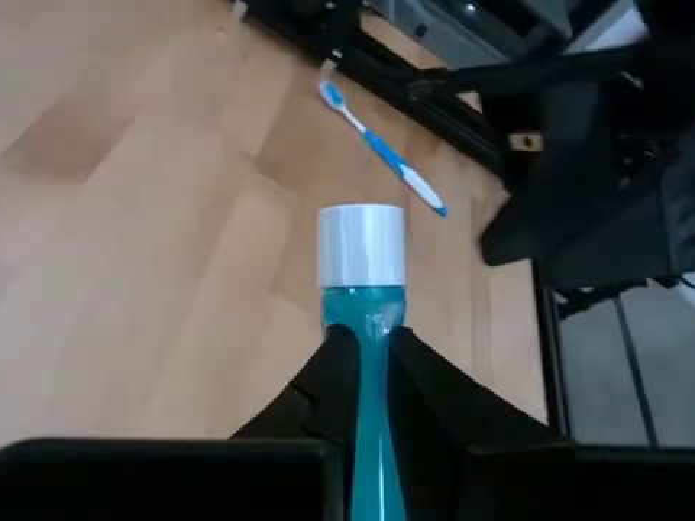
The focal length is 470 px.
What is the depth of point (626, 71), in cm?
17.6
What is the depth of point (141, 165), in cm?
32.9
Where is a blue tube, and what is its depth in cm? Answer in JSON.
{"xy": [367, 308], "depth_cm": 10.3}
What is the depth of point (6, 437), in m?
0.219
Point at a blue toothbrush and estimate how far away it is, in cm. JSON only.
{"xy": [330, 93], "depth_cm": 48.3}
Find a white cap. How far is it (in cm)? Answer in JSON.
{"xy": [359, 229], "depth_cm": 10.9}
